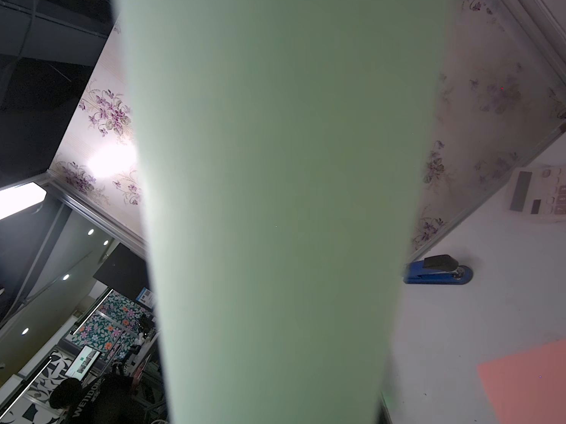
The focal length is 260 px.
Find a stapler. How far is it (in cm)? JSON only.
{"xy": [435, 270], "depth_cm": 56.9}
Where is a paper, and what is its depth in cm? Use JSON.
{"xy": [557, 388], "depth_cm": 35.4}
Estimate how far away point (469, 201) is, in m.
0.708
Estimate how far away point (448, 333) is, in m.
0.508
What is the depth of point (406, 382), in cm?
52.0
